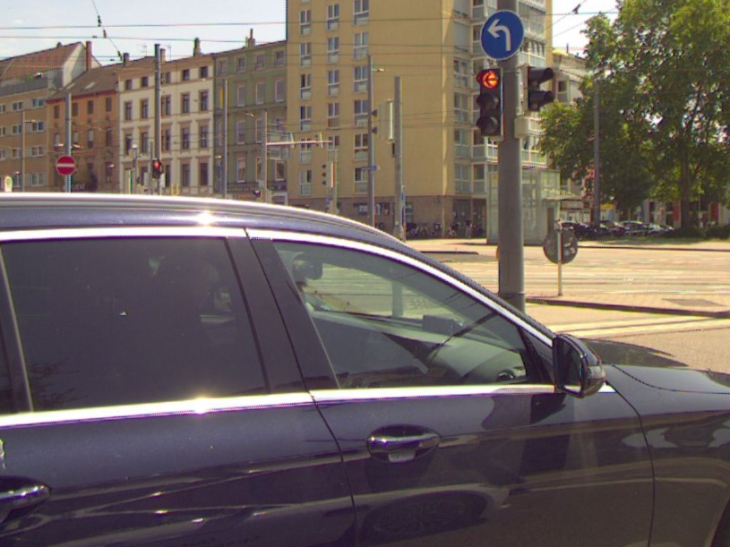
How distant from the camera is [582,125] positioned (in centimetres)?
6952

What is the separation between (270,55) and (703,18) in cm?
3541

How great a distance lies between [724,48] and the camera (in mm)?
62945

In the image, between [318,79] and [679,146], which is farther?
[318,79]

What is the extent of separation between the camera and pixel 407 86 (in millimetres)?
70175

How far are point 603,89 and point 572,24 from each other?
22.1ft

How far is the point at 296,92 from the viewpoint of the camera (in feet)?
251

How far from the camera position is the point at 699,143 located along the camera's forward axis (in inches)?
2838

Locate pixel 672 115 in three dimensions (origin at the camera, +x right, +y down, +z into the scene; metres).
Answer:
(22.90, -11.56, 70.23)

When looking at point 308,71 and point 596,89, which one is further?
point 308,71

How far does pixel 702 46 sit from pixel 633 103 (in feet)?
19.8

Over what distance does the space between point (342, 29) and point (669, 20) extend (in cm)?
2521

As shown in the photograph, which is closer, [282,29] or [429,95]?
[429,95]

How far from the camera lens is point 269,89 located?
78436mm

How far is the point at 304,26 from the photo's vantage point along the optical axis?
7618cm

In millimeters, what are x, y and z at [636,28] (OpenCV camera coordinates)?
(21480, -19029, 73618)

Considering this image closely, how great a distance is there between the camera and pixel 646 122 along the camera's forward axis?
76369mm

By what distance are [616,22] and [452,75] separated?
12999 mm

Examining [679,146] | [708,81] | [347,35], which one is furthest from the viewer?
[347,35]

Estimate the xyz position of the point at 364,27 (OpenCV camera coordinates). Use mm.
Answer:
(-131, -19470, 72184)

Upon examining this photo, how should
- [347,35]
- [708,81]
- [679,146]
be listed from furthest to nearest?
[347,35] > [679,146] > [708,81]

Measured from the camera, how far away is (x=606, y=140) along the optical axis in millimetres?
66405

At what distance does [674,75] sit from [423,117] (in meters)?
17.8
